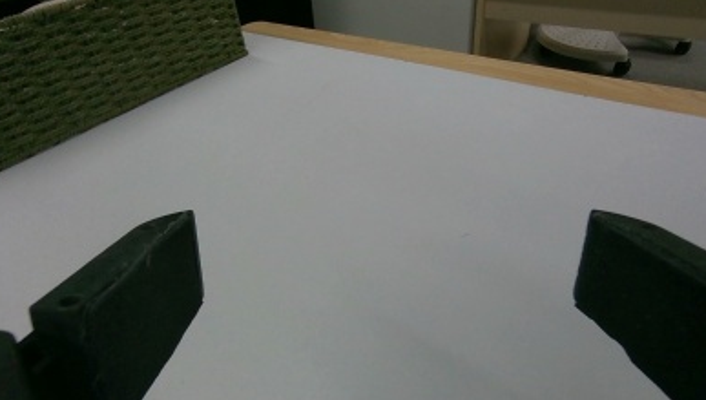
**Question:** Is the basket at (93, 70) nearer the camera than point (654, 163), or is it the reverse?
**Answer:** point (654, 163)

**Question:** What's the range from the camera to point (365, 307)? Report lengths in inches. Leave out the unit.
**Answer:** 8.7

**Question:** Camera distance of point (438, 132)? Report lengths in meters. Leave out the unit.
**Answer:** 0.347

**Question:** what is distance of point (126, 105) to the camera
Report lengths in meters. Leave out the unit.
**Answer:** 0.441

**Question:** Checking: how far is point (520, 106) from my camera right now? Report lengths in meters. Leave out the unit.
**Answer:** 0.365

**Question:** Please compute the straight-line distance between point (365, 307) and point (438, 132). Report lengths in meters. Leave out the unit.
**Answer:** 0.186

